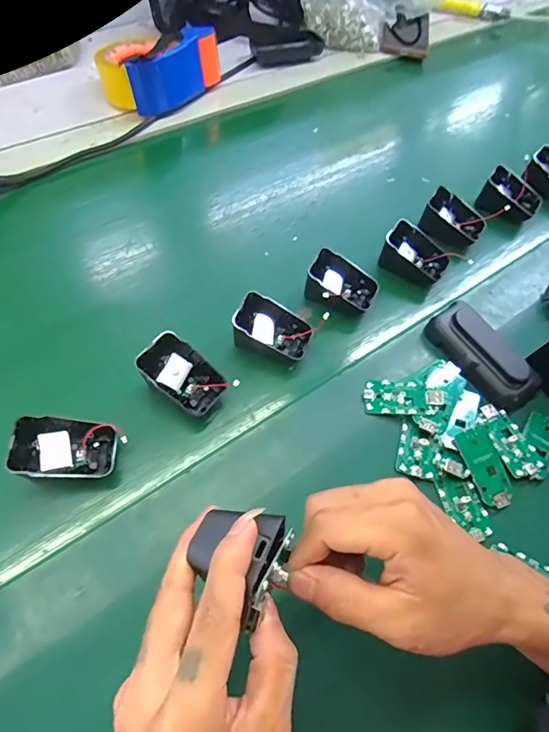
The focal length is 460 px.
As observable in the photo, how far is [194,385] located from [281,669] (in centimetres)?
22.2

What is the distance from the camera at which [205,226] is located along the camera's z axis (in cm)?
55.4

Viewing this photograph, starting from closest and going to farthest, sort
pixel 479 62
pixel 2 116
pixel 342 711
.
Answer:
pixel 342 711
pixel 2 116
pixel 479 62

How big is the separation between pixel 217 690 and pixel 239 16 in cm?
88.8

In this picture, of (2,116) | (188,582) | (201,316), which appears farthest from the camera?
(2,116)

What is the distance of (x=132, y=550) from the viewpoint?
0.318 meters

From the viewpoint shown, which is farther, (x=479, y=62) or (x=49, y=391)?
(x=479, y=62)

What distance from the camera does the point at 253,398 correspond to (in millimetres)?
398

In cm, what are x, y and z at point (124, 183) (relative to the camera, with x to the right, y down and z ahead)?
(-20.2, -24.6, 61.5)

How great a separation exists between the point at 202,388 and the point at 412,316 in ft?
0.731

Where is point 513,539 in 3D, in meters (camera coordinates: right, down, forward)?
(0.182, 0.132, 0.348)

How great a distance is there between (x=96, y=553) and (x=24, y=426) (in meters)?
0.103

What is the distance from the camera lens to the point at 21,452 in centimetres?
31.8

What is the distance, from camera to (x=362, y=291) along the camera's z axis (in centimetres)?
45.0

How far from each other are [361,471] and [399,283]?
0.219 metres

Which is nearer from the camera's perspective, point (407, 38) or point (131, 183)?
point (131, 183)

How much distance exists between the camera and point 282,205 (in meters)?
0.533

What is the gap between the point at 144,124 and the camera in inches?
22.90

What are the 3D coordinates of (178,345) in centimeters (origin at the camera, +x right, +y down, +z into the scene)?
(-7.9, -1.7, 37.7)

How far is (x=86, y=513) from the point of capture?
33.6 centimetres

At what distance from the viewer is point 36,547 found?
321 millimetres

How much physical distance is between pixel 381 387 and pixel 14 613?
314 mm

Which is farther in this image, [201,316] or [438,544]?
[201,316]
